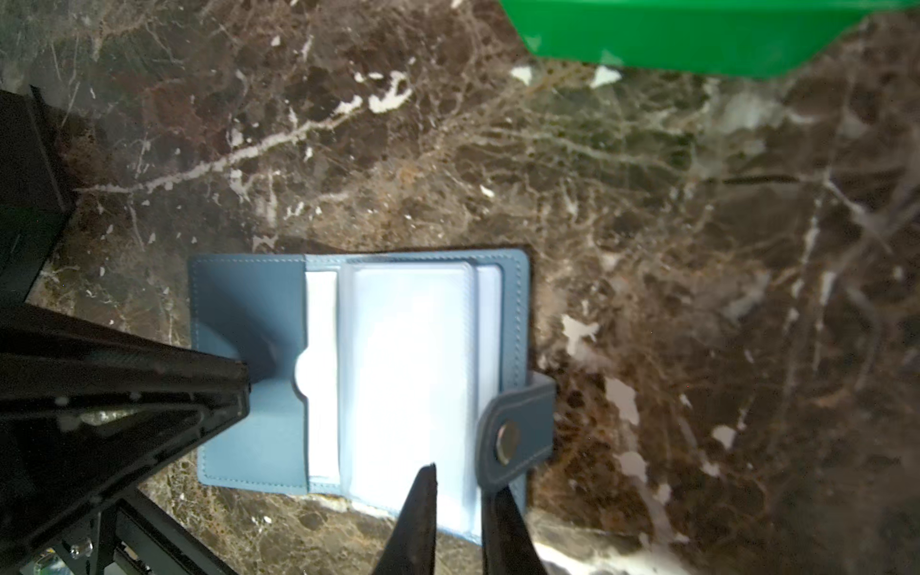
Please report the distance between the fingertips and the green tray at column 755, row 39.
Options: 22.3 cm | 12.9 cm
12.9 cm
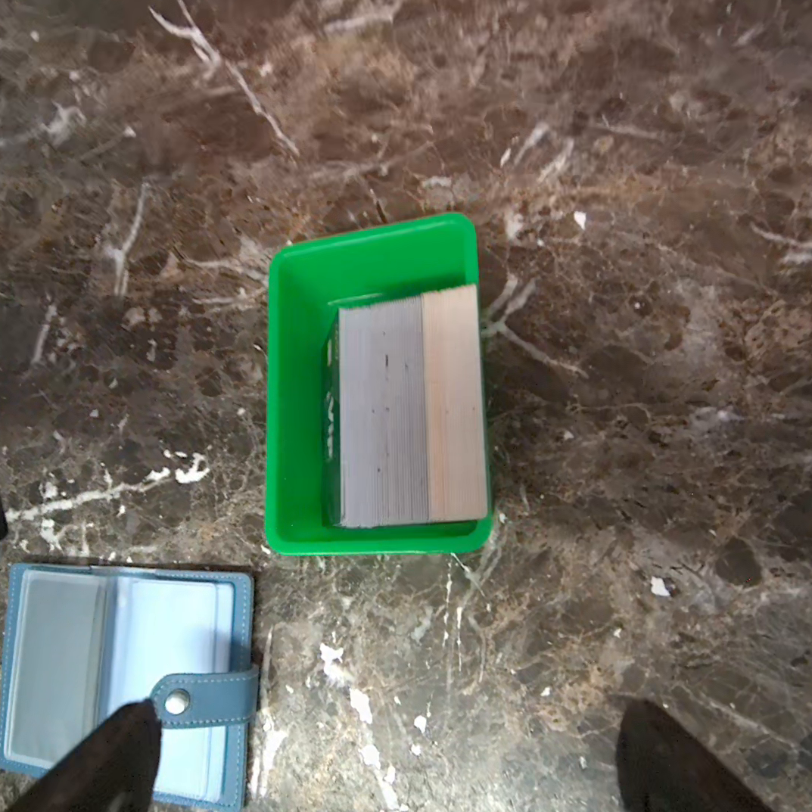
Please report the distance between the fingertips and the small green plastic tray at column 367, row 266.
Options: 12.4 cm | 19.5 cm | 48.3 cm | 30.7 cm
19.5 cm
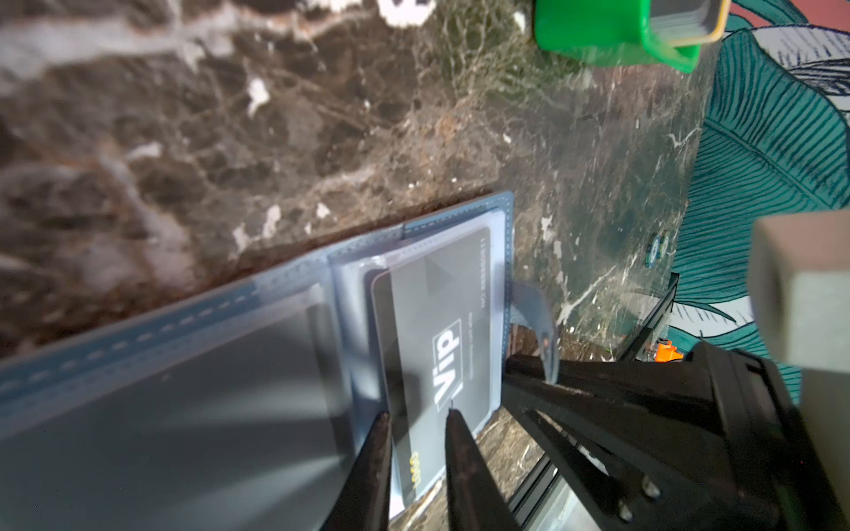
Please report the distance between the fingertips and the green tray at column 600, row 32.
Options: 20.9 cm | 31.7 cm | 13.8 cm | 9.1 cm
13.8 cm
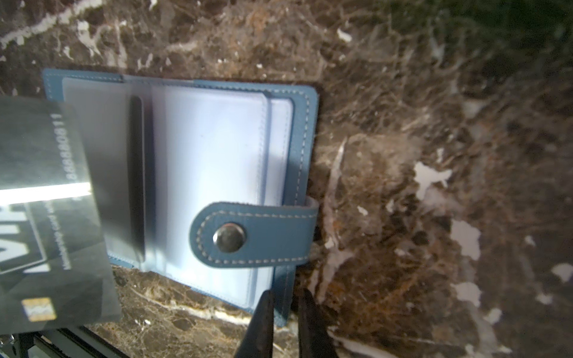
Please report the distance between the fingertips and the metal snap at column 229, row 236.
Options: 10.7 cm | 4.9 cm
4.9 cm
